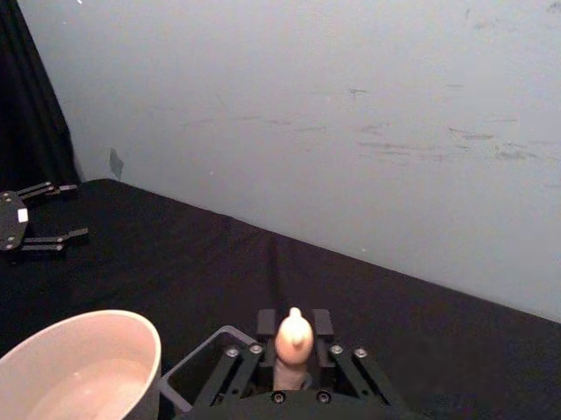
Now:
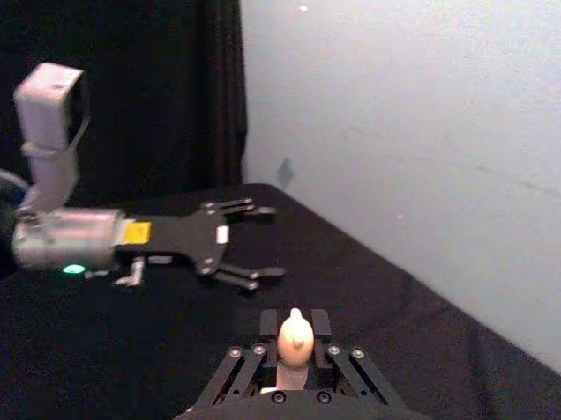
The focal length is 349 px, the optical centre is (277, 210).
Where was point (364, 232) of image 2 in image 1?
[191, 195]
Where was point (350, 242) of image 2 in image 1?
[181, 207]
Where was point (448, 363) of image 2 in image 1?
[253, 268]
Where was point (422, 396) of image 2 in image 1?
[232, 295]
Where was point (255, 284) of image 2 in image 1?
[62, 246]
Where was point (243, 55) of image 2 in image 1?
[37, 53]
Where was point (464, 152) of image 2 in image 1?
[231, 107]
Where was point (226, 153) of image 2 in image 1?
[51, 159]
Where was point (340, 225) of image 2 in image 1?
[173, 196]
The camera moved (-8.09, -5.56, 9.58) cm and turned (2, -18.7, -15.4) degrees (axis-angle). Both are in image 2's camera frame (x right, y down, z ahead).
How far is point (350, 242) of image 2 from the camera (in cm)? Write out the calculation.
In image 1: (181, 207)
Lens distortion: small
Corrected for the turn = (181, 207) rotated by (-2, 18.7, 15.4) degrees = (298, 210)
Parallax in x = 298 - 350 = -52 px
Pixels from centre = 298 - 277 = 21 px
Depth = (focal length · move right - pixels from centre · move ahead) / parallax = (349 · (-8.09) - 21 · 9.58) / (-52) = (-2823.41 - 201.18) / (-52) = -3024.59 / (-52) = 58.2 cm
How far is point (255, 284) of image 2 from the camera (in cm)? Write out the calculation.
In image 1: (62, 246)
Lens distortion: small
Corrected for the turn = (62, 246) rotated by (-2, 18.7, 15.4) degrees = (193, 216)
Parallax in y = 216 - 284 = -68 px
Pixels from centre = 216 - 210 = 6 px
Depth = (focal length · move down - pixels from centre · move ahead) / parallax = (349 · (-5.56) - 6 · 9.58) / (-68) = (-1940.44 - 57.48) / (-68) = -1997.92 / (-68) = 29.4 cm
